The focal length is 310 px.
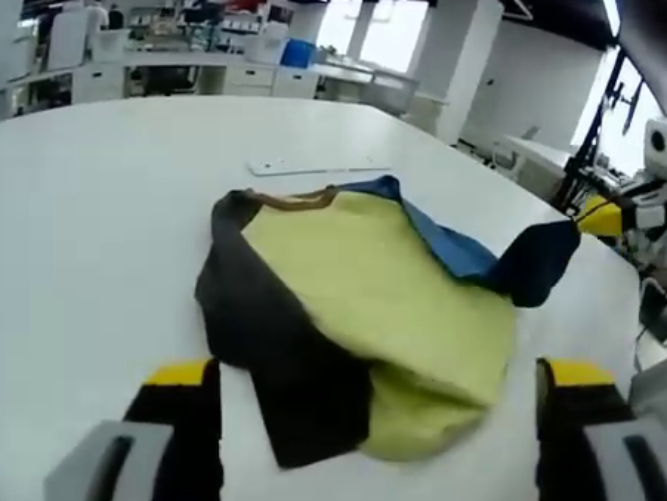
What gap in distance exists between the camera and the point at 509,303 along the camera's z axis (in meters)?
0.307

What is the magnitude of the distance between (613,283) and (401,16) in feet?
20.086

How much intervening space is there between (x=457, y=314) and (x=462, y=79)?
4.490 m

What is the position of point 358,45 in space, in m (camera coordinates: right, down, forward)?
(0.399, -4.253, 5.450)

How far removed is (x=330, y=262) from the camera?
324 mm

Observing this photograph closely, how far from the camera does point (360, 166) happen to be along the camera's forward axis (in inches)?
23.17

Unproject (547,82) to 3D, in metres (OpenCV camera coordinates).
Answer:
(3.214, -2.584, 3.407)

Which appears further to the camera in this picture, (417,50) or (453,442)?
(417,50)

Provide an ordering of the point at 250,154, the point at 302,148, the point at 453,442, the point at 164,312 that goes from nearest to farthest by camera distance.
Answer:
the point at 453,442 < the point at 164,312 < the point at 250,154 < the point at 302,148

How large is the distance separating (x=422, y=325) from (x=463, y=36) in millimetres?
4496

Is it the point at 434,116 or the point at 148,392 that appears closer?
the point at 148,392

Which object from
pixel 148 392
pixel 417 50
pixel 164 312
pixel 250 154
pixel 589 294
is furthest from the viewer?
pixel 417 50

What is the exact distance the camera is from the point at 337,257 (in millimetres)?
332

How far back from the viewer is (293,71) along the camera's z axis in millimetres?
2174

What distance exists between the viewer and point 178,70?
244.2 cm

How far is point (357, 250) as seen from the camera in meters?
0.350

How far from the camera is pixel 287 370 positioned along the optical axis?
0.646ft

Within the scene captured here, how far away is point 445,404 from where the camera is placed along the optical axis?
0.184 meters

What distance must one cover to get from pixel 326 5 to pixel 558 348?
807.5cm

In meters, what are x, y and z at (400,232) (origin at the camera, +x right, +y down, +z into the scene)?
(0.086, -0.023, 0.399)

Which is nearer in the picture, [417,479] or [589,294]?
[417,479]

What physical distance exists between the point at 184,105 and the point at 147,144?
0.327m

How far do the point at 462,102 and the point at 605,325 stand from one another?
14.852 feet
